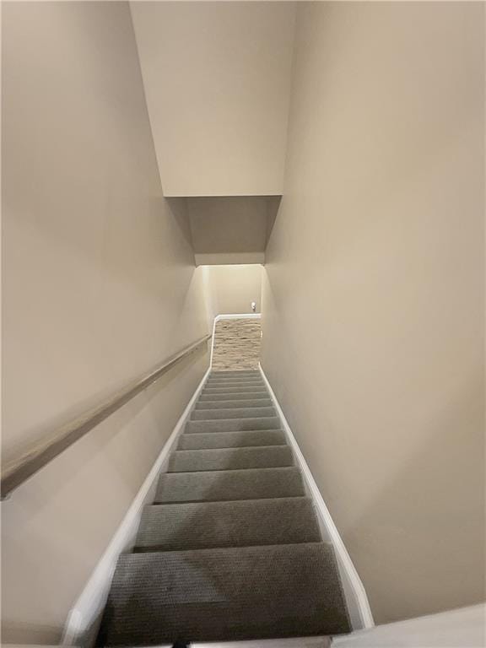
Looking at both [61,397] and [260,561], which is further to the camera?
[260,561]

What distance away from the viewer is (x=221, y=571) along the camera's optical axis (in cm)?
103

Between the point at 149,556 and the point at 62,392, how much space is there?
796 millimetres

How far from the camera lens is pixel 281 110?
1923mm

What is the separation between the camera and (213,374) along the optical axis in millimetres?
5148

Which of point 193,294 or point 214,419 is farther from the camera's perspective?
point 193,294

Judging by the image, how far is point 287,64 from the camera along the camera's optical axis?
1.73 metres

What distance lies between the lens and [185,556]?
1071 millimetres

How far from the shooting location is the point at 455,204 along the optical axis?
47cm

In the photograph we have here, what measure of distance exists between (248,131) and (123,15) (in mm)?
926

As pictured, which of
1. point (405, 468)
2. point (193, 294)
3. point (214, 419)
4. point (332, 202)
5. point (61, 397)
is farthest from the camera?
point (193, 294)

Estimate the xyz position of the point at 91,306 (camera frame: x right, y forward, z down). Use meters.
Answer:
(-0.56, 0.97, -0.06)

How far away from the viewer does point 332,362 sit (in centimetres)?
108

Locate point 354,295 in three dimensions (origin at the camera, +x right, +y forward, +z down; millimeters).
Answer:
(370, 876, -94)

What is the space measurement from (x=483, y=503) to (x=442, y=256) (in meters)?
0.43

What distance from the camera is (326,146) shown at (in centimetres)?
110

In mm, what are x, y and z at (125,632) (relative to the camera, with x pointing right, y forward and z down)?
(-409, 920, 1072)

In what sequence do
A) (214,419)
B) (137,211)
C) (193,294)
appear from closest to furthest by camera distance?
1. (137,211)
2. (214,419)
3. (193,294)

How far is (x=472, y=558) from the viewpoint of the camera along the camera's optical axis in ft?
1.56

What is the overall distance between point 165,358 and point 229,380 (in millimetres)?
2675

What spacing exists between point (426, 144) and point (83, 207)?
102 cm

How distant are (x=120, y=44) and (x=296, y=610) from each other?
266cm

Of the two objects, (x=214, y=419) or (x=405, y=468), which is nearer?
(x=405, y=468)
